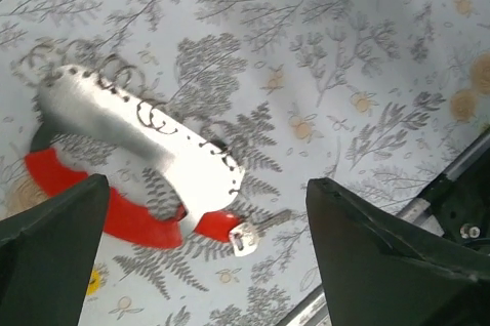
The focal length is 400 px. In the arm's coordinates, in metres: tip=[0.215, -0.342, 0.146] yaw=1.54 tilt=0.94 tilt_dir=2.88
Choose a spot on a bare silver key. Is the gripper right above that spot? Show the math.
Bare silver key: pixel (246, 237)
Where the gripper would land: (151, 168)
Offset right in the picture ≈ 0.071 m
Offset up in the picture ≈ -0.052 m
Picture right, in the arm's axes = (cos(yaw), sin(yaw)) = (cos(1.54), sin(1.54)) = (0.031, 1.000)
Picture up, in the arm's axes = (-sin(yaw), cos(yaw)) = (-1.000, 0.031)
Move = offset right × picture right + offset up × picture up = 0.071 × (0.031, 1.000) + (-0.052) × (-1.000, 0.031) = (0.054, 0.069) m
Goal = tip + move = (0.215, -0.342) + (0.054, 0.069) = (0.269, -0.273) m
Length of the move = √(0.054² + 0.069²) = 0.088 m
Lined up (within 0.02 m)? 0.088 ≥ 0.02, so no
